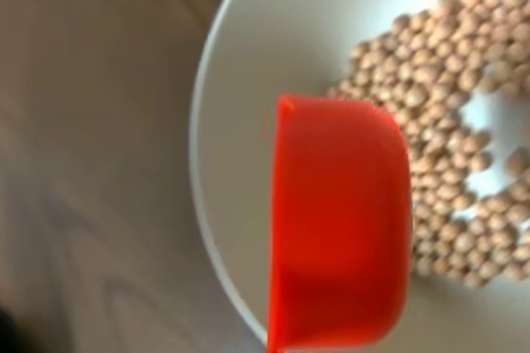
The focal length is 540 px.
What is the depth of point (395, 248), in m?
0.098
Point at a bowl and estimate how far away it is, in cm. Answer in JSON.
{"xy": [496, 348], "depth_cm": 17.0}
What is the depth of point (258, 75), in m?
0.215
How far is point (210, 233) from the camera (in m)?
0.209
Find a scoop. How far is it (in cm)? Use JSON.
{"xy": [342, 169], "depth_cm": 9.7}
